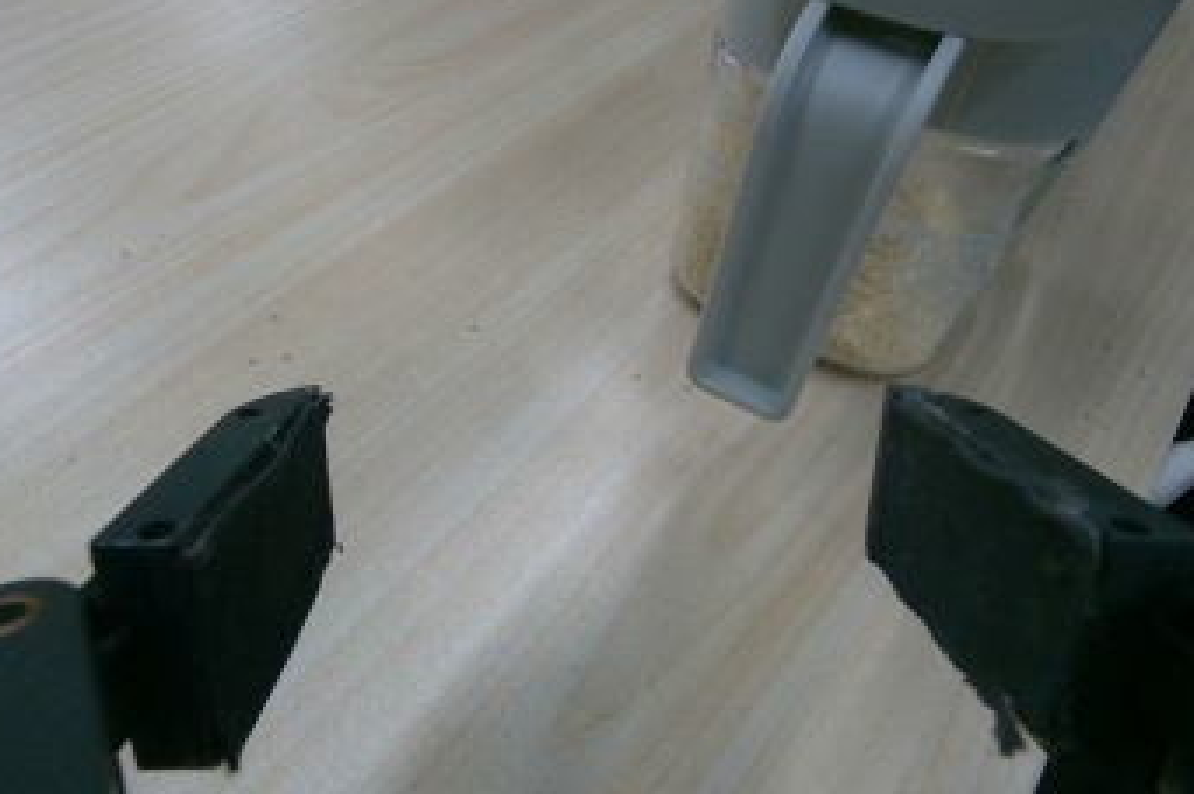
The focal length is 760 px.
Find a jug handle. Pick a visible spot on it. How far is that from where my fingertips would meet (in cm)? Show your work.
Where the fingertips would meet: pixel (607, 425), depth ~ 11.4 cm
Jug handle: pixel (859, 75), depth ~ 11.2 cm
Forward = object depth - fingertip depth = 11.2 - 11.4 = -0.2 cm
Right of the fingertips ~ 3.7 cm
Down from the fingertips ~ -5.2 cm
Total distance = sqrt(forward**2 + right**2 + down**2) = sqrt((-0.2)**2 + 3.7**2 + (-5.2)**2) = 6.4 cm
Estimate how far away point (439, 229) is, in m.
0.217
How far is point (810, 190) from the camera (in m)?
0.121
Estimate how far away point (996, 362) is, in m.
0.190
